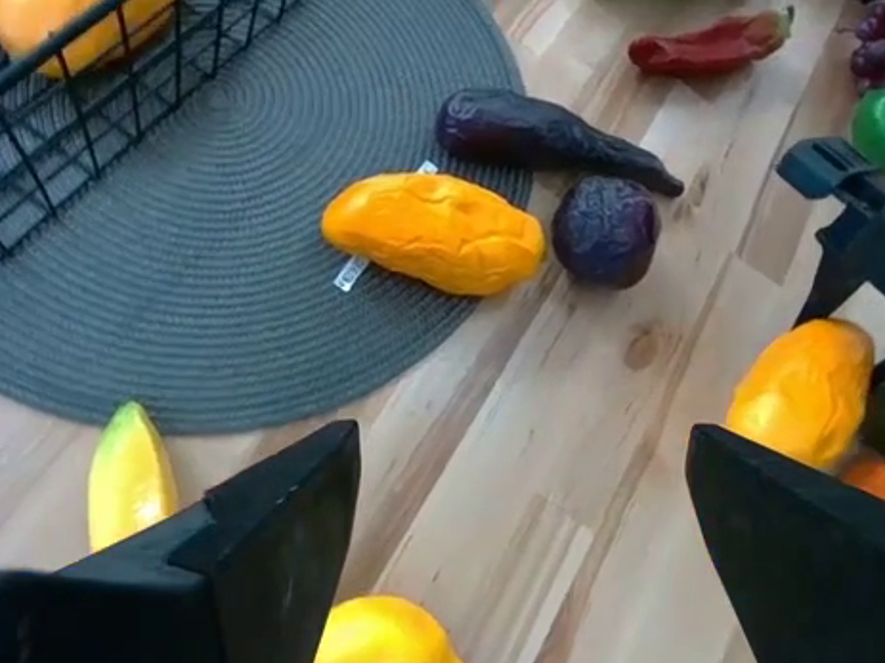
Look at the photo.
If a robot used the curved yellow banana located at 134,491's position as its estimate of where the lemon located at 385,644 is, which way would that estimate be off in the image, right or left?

left

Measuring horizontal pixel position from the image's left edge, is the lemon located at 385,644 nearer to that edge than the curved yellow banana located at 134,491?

no

